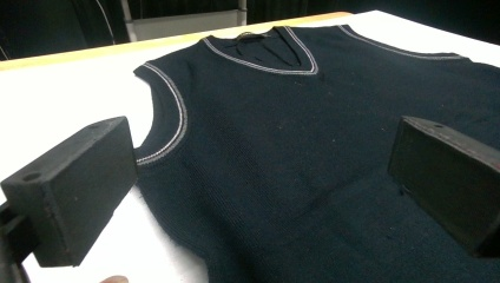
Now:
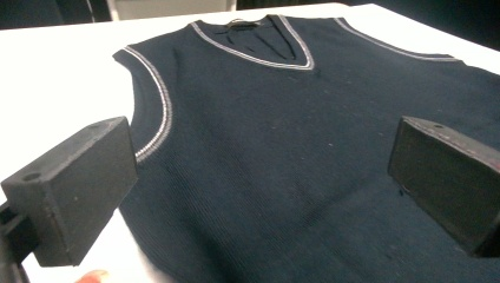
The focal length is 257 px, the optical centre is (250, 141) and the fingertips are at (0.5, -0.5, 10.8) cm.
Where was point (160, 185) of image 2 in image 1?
[178, 178]
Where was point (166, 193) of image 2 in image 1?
[184, 184]
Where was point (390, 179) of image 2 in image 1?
[391, 178]
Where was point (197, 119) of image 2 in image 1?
[210, 122]
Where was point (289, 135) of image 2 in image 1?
[295, 133]
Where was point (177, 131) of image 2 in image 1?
[192, 133]
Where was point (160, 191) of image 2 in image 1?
[178, 183]
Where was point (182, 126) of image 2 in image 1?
[196, 129]
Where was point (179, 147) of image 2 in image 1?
[194, 146]
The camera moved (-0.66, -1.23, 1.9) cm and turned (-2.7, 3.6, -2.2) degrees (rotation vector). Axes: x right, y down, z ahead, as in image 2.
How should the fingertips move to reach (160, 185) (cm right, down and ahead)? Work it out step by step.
In image 1: (178, 178)
Lens distortion: small
With the camera's turn undone = (178, 178) rotated by (2.7, -3.6, 2.2) degrees = (160, 163)
Disparity in y = 163 - 185 = -22 px
Pixels from centre = 163 - 141 = 22 px
Depth = (focal length * move down - pixels from centre * move ahead) / disparity = (257 * (-1.23) - 22 * 1.9) / (-22) = (-316.11 - 41.8) / (-22) = -357.91 / (-22) = 16.3 cm
Right of the camera = (x - centre x) * depth / focal length = (160 - 250) * 16.3 / 257 = -5.7 cm
Down from the camera = (y - centre y) * depth / focal length = (185 - 141) * 16.3 / 257 = 2.8 cm
From the fingertips = (right, down, depth) - fingertips = (-5.7, 2.8, 16.3) - (0.5, -0.5, 10.8) = (-6.2, 3.3, 5.5) cm
Would closing now pinch that exact spot? no
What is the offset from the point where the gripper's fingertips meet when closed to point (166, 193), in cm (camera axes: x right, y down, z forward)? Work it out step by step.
In image 1: (184, 184)
Lens distortion: small
With the camera's turn undone = (184, 184) rotated by (2.7, -3.6, 2.2) degrees = (166, 169)
Disparity in y = 169 - 193 = -24 px
Pixels from centre = 169 - 141 = 28 px
Depth = (focal length * move down - pixels from centre * move ahead) / disparity = (257 * (-1.23) - 28 * 1.9) / (-24) = (-316.11 - 53.2) / (-24) = -369.31 / (-24) = 15.4 cm
Right of the camera = (x - centre x) * depth / focal length = (166 - 250) * 15.4 / 257 = -5.0 cm
Down from the camera = (y - centre y) * depth / focal length = (193 - 141) * 15.4 / 257 = 3.1 cm
From the fingertips = (right, down, depth) - fingertips = (-5.0, 3.1, 15.4) - (0.5, -0.5, 10.8) = (-5.5, 3.6, 4.6) cm
Would closing now pinch that exact spot? no
